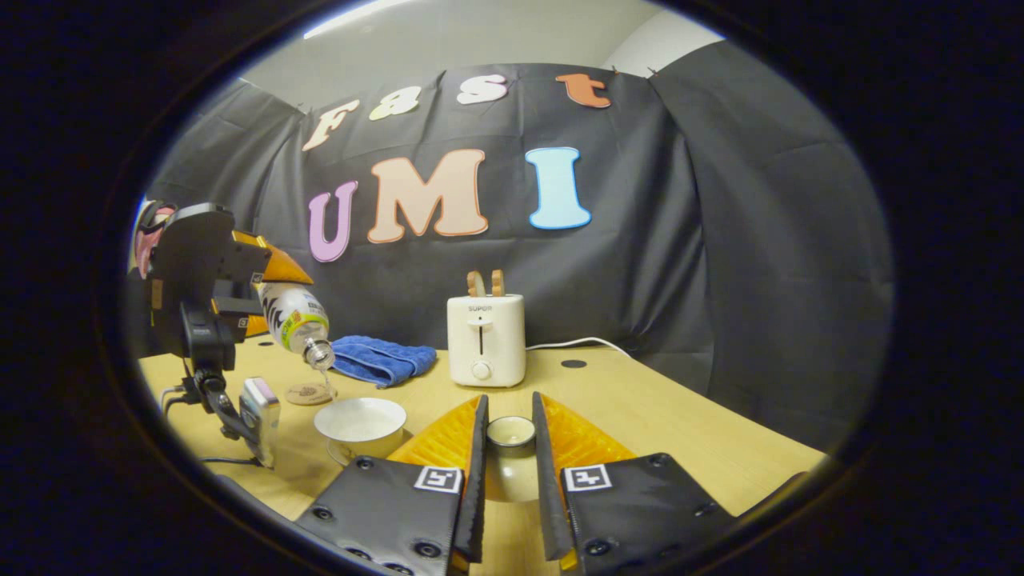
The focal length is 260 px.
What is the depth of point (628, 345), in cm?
71.0
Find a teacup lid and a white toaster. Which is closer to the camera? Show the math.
Teacup lid: at (510, 460), depth ~ 10.6 cm
White toaster: at (485, 339), depth ~ 42.5 cm
Comparison: 10.6 < 42.5
Answer: teacup lid
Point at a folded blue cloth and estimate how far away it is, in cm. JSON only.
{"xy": [379, 358], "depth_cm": 46.5}
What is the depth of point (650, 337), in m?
0.695
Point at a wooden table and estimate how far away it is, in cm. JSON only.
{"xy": [640, 408], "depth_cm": 30.3}
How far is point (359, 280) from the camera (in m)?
0.757
